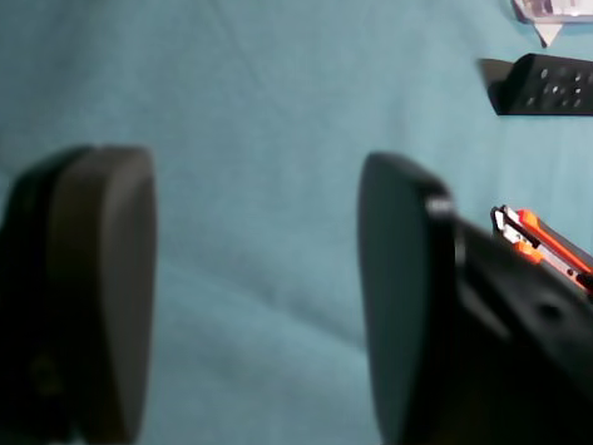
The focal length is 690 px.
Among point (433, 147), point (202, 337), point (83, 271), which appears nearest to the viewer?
point (83, 271)

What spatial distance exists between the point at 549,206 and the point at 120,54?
31.0 cm

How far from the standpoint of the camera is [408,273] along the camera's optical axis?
94 millimetres

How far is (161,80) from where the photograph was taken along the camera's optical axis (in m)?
0.266

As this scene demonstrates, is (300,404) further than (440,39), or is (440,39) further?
(440,39)

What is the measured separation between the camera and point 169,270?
0.840ft

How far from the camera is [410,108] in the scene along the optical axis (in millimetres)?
372

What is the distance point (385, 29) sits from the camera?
367 mm

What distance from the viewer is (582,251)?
0.449 metres

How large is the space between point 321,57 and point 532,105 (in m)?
0.176

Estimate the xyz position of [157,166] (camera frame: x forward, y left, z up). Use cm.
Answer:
(25.9, 5.3, 2.1)

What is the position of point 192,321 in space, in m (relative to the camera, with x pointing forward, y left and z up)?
(0.260, 0.040, -0.038)

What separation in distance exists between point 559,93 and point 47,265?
0.438 m

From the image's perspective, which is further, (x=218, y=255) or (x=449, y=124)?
(x=449, y=124)

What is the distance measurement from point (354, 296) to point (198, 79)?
12.2 centimetres

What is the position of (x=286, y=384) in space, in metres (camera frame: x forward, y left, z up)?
(0.287, 0.005, -0.068)

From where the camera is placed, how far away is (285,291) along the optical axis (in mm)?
293

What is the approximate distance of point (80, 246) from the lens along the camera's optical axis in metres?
0.079

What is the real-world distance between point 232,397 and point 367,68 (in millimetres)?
181

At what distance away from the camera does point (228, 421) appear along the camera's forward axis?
0.264 m

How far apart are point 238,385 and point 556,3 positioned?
346 millimetres

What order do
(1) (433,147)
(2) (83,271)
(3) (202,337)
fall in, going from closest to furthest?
(2) (83,271), (3) (202,337), (1) (433,147)

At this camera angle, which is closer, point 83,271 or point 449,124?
point 83,271
